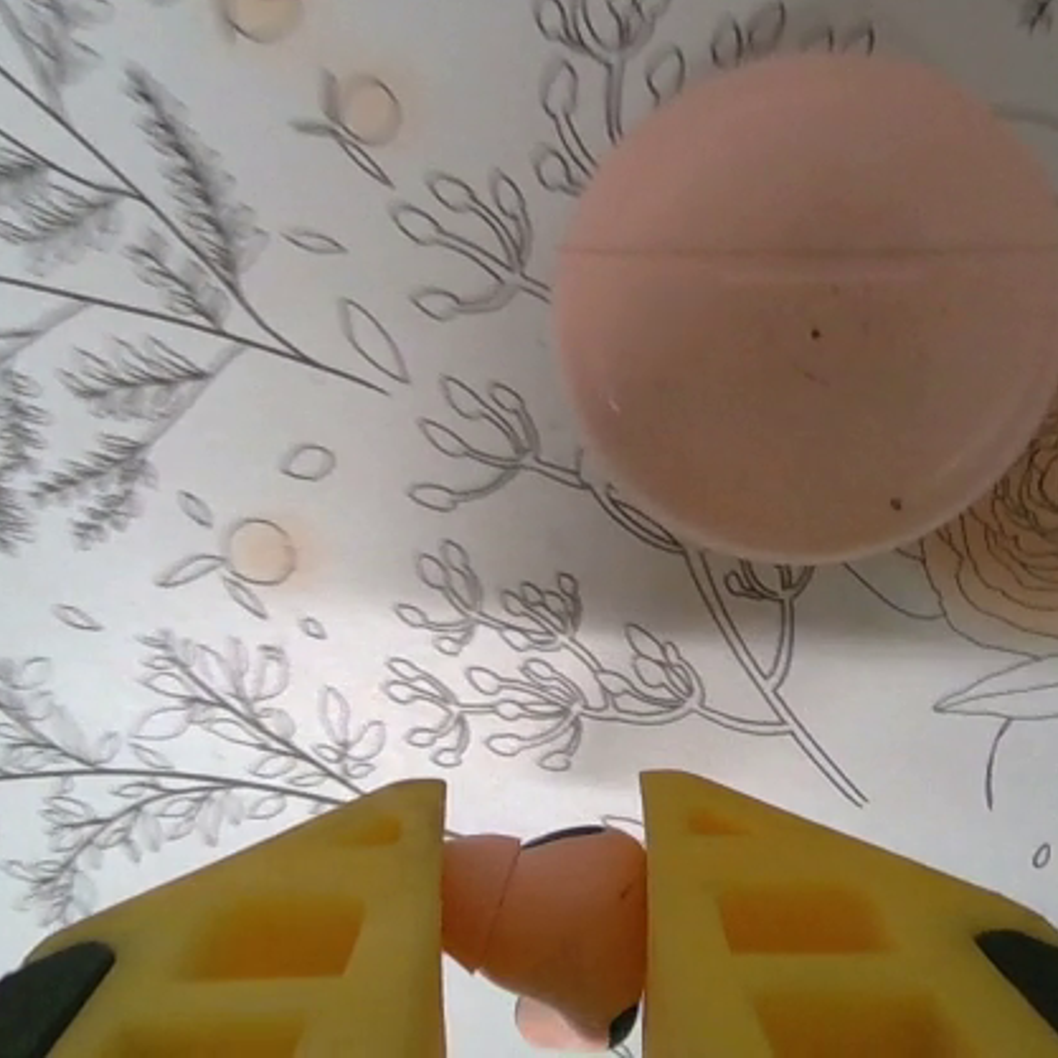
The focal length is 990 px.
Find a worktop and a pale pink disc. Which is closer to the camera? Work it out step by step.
Worktop: at (13, 478), depth ≈ 12.7 cm
Pale pink disc: at (805, 310), depth ≈ 9.0 cm
Comparison: 9.0 < 12.7
Closer to the camera: pale pink disc
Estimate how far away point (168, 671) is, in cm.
13.0
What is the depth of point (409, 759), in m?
0.128
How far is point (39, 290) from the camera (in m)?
0.120
